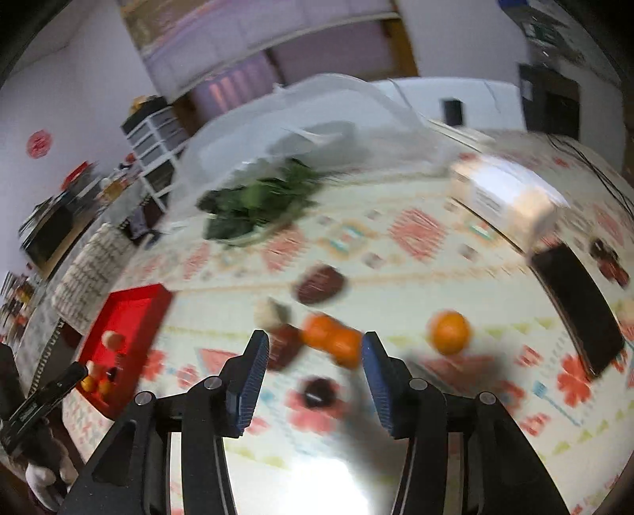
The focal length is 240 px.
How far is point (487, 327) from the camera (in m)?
0.175
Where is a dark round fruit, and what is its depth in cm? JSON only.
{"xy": [317, 394], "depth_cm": 17.3}
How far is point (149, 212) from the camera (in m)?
1.439
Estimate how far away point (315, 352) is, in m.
0.222
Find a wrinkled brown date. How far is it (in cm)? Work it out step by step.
Position in the image: (322, 283)
Opposite edges: (296, 296), (341, 273)
Size in pixels = √((341 − 296)² + (296 − 273)²) = 51 px
True size ≈ 5.1 cm
Distance = focal length × true size ÷ size in pixels = 240 × 5.1 ÷ 51 = 24.0 cm
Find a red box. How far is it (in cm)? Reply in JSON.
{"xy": [135, 311], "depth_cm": 37.5}
